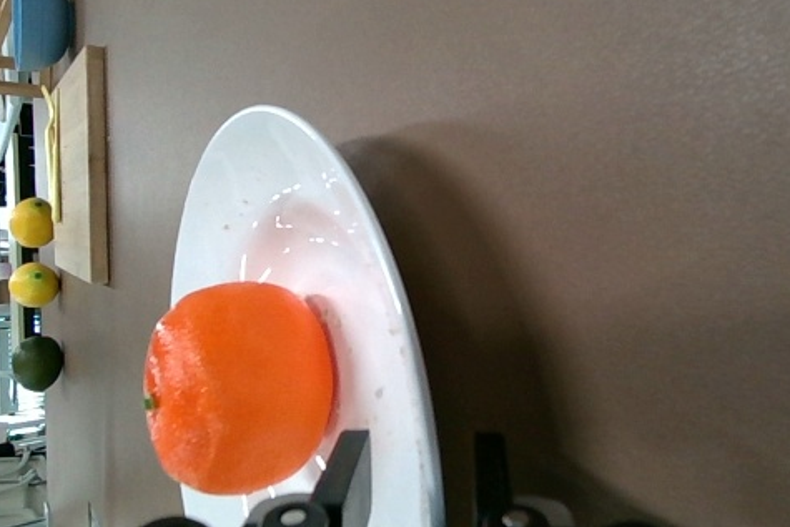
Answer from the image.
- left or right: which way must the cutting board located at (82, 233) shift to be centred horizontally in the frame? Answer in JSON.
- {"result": "right"}
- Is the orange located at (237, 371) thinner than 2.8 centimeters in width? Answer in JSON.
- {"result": false}
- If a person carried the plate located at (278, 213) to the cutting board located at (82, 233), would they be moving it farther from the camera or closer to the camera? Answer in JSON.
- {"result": "farther"}
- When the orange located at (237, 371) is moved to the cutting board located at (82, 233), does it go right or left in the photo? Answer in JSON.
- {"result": "left"}
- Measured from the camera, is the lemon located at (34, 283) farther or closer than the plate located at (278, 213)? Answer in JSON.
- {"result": "farther"}
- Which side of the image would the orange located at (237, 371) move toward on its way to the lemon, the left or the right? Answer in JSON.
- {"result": "left"}
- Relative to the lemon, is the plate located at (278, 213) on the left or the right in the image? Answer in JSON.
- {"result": "right"}
